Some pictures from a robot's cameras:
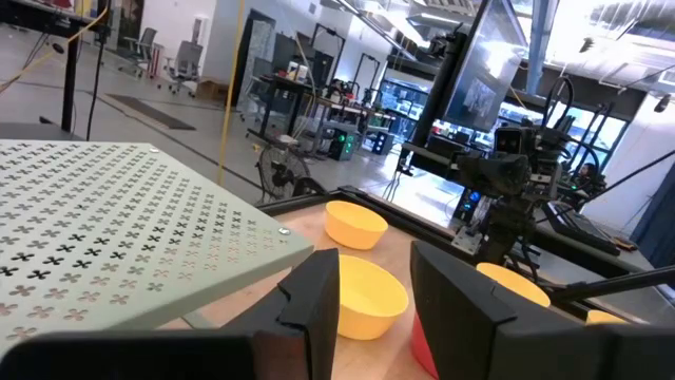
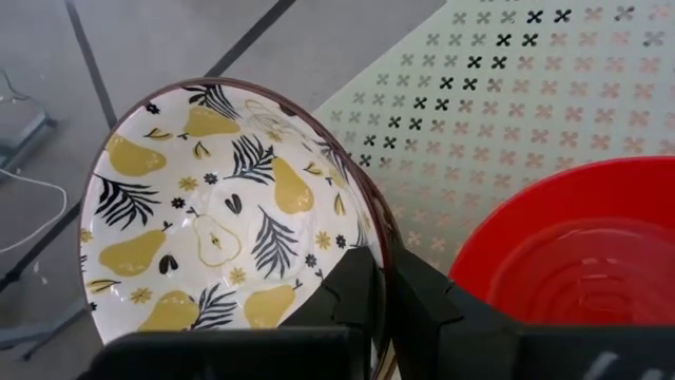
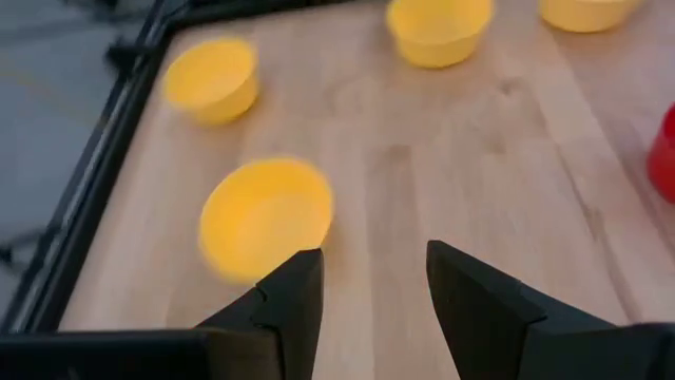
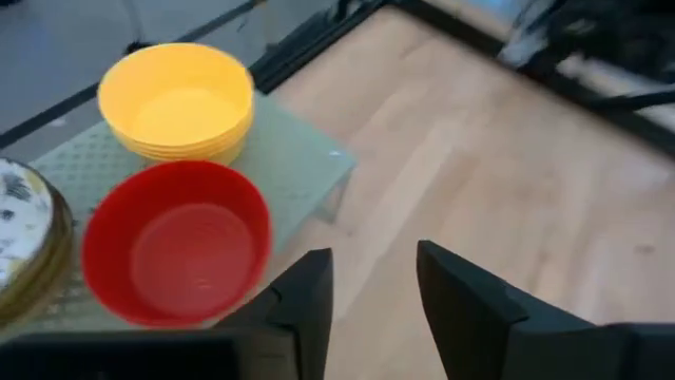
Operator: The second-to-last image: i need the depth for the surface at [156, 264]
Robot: 1.1 feet
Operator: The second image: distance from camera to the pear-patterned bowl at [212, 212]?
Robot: 0.5 feet
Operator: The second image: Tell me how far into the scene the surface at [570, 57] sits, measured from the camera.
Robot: 0.5 feet
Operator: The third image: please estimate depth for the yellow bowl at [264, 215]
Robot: 1.1 feet
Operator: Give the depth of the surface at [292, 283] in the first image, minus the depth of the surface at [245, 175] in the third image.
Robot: -0.8 feet
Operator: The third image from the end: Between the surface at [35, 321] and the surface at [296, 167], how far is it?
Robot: 8.1 feet
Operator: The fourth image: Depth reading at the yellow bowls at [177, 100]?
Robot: 1.0 feet
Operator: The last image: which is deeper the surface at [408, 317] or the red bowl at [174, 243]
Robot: The surface at [408, 317]
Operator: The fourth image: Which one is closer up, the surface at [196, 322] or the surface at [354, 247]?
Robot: The surface at [196, 322]
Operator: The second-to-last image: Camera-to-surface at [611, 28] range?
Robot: 1.3 feet
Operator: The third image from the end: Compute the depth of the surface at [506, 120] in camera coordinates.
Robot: 0.5 feet
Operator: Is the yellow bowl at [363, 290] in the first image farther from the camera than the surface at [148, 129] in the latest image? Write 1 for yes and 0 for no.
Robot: 1
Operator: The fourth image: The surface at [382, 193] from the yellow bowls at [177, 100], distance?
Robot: 1.0 feet
